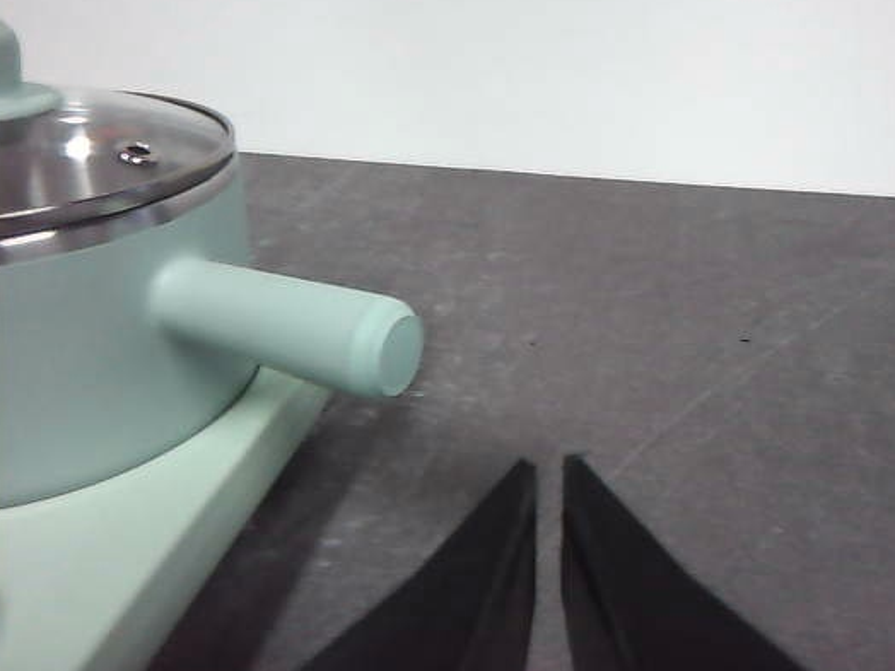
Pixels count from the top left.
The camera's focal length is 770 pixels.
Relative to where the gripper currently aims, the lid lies 13.3 cm left and 2.5 cm up.
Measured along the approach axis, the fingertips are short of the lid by 14.1 cm.
